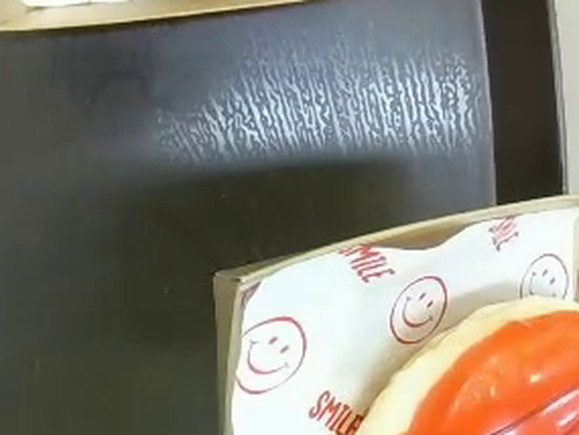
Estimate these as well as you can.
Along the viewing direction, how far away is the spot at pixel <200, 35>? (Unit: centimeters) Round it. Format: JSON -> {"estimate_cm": 26}
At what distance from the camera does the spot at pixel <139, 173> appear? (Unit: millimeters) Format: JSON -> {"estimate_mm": 264}
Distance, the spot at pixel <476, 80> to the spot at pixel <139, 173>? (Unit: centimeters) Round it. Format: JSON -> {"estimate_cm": 13}
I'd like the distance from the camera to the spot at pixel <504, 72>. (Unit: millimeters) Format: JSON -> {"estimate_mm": 269}
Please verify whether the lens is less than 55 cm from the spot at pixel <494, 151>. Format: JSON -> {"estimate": true}
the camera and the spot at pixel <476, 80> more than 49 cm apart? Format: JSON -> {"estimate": false}
